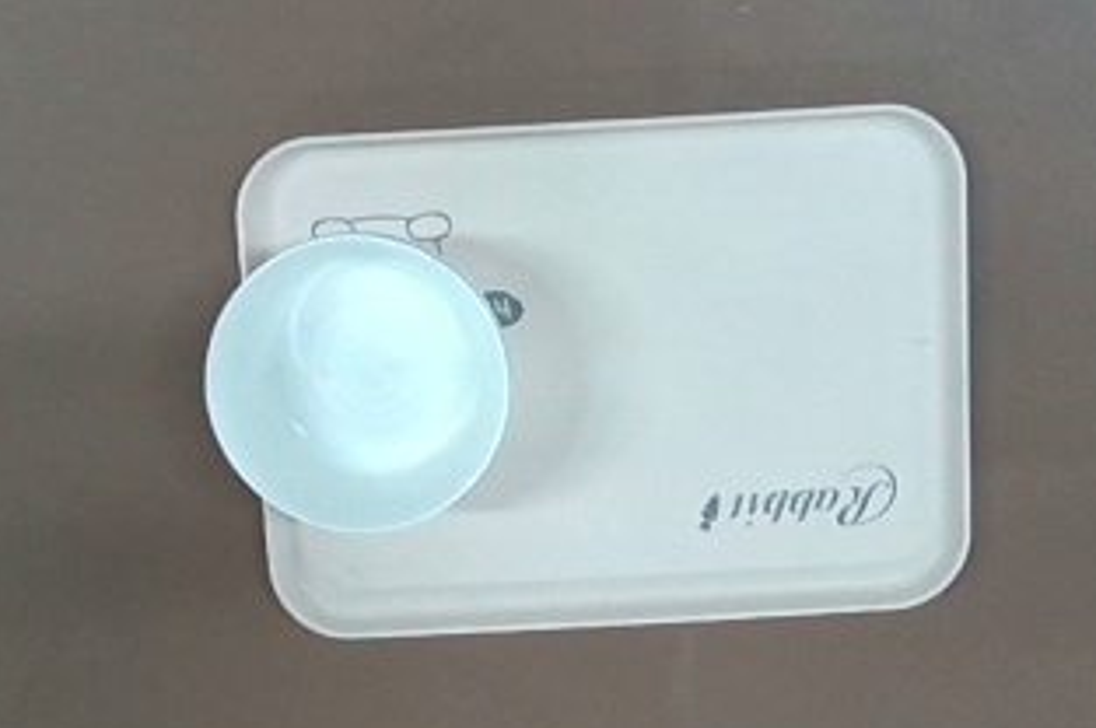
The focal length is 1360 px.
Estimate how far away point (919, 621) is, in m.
0.602
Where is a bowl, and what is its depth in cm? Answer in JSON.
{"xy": [358, 362], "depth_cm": 57.1}
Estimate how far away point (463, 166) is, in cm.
57.3
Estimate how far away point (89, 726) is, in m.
0.612
